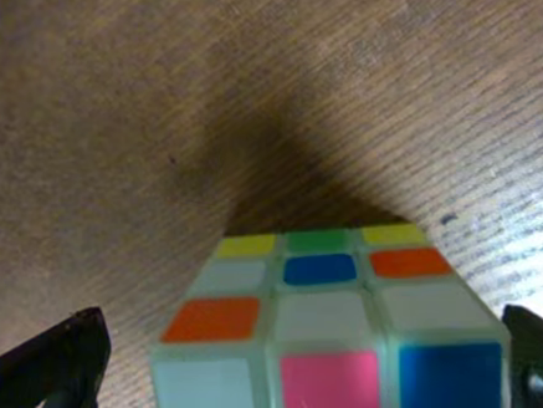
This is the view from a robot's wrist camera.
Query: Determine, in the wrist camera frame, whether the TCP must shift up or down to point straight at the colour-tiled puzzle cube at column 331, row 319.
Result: up
